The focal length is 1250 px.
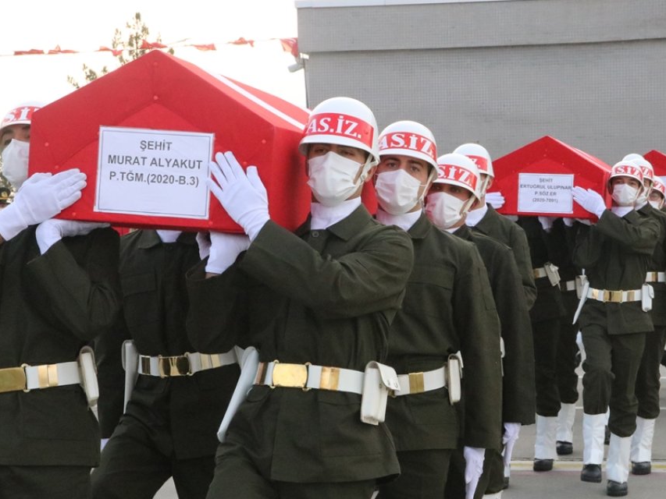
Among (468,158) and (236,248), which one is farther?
(468,158)

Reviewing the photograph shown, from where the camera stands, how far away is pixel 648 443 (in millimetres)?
9063

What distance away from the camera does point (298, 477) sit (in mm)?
4172

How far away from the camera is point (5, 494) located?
183 inches

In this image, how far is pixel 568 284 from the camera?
10.3 m

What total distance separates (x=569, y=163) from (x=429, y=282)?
14.8 feet

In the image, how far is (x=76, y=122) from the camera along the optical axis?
15.1 feet

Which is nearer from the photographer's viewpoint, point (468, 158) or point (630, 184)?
point (468, 158)

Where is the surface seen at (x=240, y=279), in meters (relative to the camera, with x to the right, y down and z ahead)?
(-0.33, 0.11, 4.45)

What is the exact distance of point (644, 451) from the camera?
905 cm

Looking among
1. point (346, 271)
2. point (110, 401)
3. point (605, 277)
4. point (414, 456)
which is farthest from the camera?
point (605, 277)

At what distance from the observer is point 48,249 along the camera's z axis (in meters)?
4.62

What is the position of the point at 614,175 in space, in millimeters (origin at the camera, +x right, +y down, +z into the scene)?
(2077, -550, 9091)

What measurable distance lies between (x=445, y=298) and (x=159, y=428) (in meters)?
1.41

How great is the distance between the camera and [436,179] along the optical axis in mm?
6426

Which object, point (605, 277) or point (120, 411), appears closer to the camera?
point (120, 411)

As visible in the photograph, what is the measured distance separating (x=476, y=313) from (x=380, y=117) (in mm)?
19676

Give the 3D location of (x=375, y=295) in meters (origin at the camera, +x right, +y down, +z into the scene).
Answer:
(0.14, 0.16, 4.24)

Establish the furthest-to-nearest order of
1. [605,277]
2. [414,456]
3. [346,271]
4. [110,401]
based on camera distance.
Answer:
[605,277]
[110,401]
[414,456]
[346,271]

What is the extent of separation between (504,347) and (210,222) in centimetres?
210

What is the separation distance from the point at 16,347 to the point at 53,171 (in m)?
0.67

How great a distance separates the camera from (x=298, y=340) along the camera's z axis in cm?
425

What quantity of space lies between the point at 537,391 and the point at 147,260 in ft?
14.6
